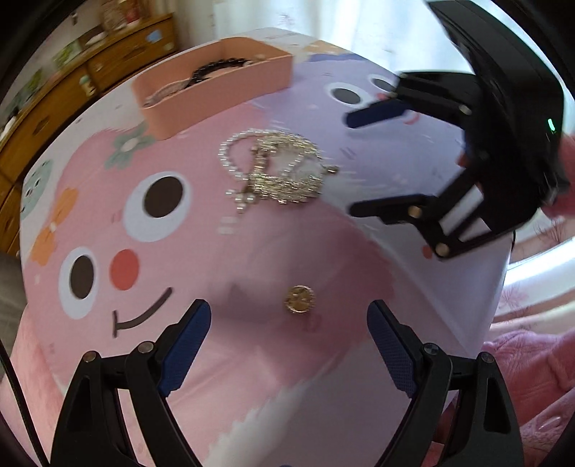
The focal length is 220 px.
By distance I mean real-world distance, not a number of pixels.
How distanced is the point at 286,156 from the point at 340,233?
0.272ft

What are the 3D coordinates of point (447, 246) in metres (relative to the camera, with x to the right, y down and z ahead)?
(0.091, 0.001, 0.101)

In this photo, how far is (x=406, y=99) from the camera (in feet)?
0.41

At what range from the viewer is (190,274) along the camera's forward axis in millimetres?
147

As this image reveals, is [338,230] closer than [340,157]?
Yes

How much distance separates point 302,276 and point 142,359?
0.372ft

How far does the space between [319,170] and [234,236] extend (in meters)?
0.09

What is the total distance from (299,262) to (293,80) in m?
0.25

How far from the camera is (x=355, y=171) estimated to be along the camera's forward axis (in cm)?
18.7

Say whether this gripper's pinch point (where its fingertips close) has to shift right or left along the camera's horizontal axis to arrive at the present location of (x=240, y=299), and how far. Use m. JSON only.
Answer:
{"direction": "left", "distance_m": 0.030}

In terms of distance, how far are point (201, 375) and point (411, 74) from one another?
282 mm

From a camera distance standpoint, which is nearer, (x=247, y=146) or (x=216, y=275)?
(x=216, y=275)

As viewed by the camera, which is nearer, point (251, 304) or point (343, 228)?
point (251, 304)

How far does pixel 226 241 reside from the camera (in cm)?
15.7

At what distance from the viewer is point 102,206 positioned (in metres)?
0.16

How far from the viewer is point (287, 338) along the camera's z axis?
0.449ft

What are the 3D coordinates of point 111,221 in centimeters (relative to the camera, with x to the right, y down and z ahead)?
(-16.0, -2.0, 15.6)

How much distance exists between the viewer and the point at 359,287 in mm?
152

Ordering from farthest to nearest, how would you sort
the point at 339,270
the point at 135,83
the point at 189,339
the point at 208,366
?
the point at 135,83 → the point at 339,270 → the point at 208,366 → the point at 189,339

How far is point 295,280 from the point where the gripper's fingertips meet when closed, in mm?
23

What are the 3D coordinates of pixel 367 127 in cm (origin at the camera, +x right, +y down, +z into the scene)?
(9.1, -13.1, 21.2)

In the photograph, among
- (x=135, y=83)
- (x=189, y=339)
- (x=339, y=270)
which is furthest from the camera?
(x=135, y=83)

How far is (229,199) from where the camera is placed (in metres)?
0.17

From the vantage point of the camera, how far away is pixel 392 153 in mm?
202

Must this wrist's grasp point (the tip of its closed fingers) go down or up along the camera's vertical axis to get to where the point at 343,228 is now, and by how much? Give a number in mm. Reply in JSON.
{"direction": "up", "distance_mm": 47}

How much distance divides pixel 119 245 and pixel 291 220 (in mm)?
148

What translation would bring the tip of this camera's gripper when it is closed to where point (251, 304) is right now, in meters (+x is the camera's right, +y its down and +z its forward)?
(-0.023, 0.006, 0.013)
